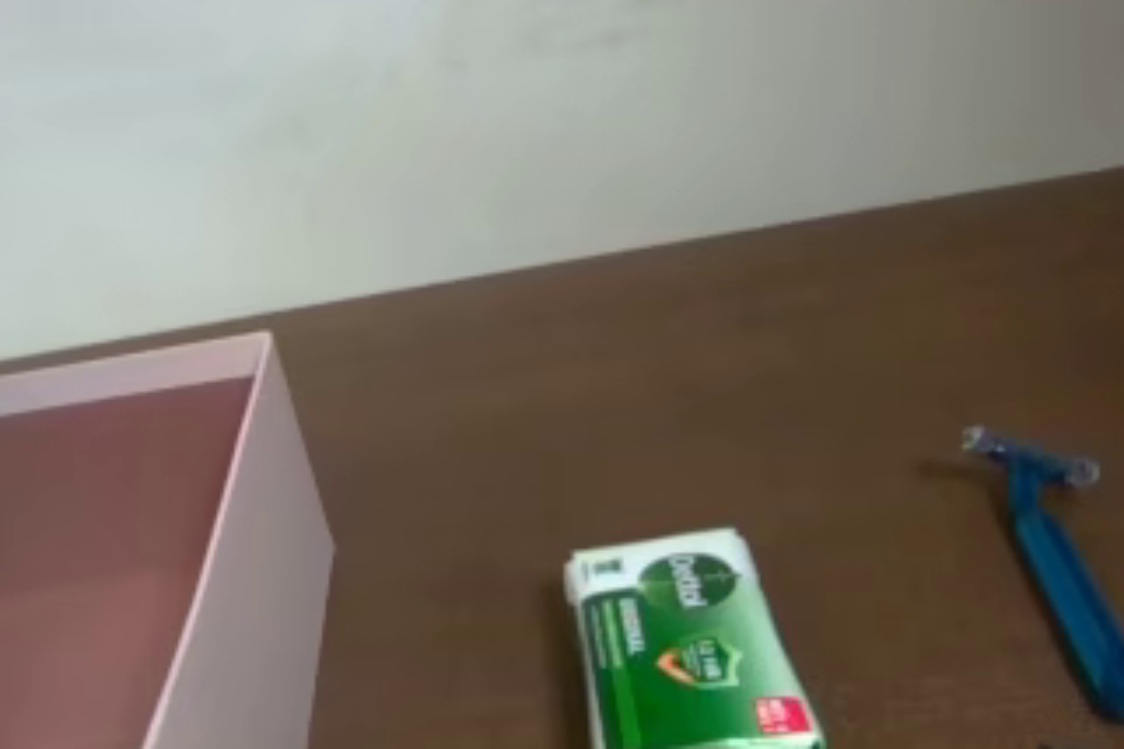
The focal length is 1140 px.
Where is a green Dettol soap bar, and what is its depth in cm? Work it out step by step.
Location: (702, 719)
Opposite edges: (591, 689), (785, 658)
Apparent span = sqrt((785 - 591)**2 + (689 - 658)**2) = 196 px
Physical span ~ 5.2 cm
Depth = focal length * physical span / apparent span = 1140 * 5.2 / 196 = 30.2 cm
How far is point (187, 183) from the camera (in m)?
0.614
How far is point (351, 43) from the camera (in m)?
0.576
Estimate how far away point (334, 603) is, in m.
0.403
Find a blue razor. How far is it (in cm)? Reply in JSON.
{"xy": [1115, 677], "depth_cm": 29.7}
